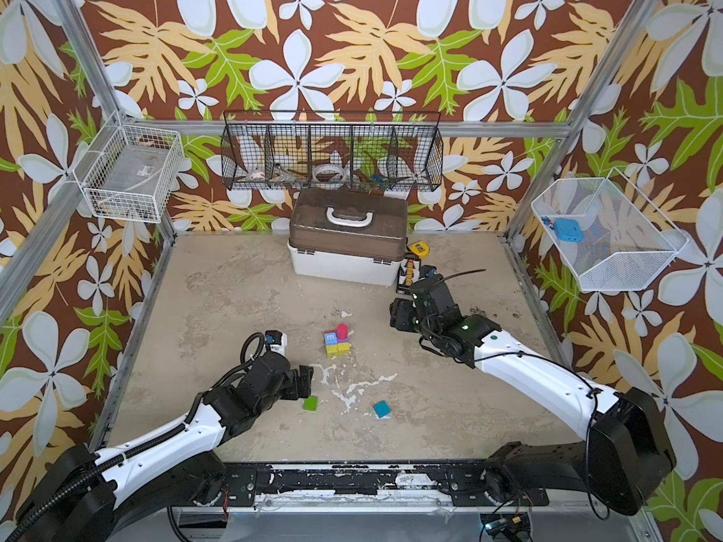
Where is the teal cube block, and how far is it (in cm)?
(382, 409), 86.3 cm
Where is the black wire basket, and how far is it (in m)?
(311, 151), 0.985 m
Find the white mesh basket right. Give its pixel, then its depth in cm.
(626, 242), 79.2 cm
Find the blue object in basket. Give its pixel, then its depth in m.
(568, 230), 0.870 m
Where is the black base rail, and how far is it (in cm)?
(239, 484), 75.4 cm
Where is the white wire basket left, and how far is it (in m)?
(133, 173), 0.873 m
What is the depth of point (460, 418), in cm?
85.2
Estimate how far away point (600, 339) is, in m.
0.87
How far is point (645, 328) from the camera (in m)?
0.74
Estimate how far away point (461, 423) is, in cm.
84.3
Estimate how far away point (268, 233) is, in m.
1.27
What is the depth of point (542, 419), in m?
0.85
